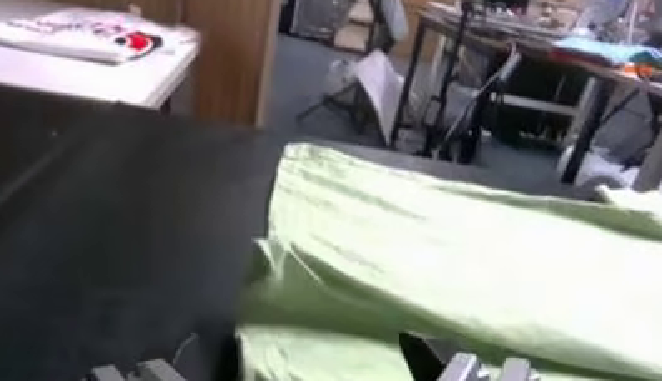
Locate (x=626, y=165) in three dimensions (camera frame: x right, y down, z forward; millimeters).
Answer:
(1482, -121, 2907)

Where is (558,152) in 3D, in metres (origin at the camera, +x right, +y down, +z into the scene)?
(1.563, -0.259, 3.965)

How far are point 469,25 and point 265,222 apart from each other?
252.3 centimetres

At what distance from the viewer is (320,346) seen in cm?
27.9

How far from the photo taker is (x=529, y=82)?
406.0 cm

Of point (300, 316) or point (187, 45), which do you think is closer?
point (300, 316)

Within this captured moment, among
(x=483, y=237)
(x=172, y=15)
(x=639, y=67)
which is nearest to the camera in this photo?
(x=483, y=237)

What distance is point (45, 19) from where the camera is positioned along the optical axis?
809mm

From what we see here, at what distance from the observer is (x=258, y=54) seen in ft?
3.27

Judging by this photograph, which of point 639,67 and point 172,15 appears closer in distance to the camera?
point 172,15

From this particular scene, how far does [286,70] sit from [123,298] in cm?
450.6

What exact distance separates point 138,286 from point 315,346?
102 mm

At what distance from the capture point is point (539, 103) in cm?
396.3

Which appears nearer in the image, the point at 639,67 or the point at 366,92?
the point at 639,67

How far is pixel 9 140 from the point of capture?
1.393 ft

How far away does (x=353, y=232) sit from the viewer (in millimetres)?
399

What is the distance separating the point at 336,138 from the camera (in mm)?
3226

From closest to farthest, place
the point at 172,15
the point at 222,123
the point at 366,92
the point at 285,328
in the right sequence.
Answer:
the point at 285,328 < the point at 222,123 < the point at 172,15 < the point at 366,92

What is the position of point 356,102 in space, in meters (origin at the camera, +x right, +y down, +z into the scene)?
(0.155, -0.565, 3.596)

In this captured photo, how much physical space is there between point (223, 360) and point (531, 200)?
34.6 cm

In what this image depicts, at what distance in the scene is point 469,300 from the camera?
0.33 metres

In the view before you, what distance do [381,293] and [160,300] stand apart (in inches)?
4.73

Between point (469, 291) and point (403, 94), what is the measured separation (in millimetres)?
3124
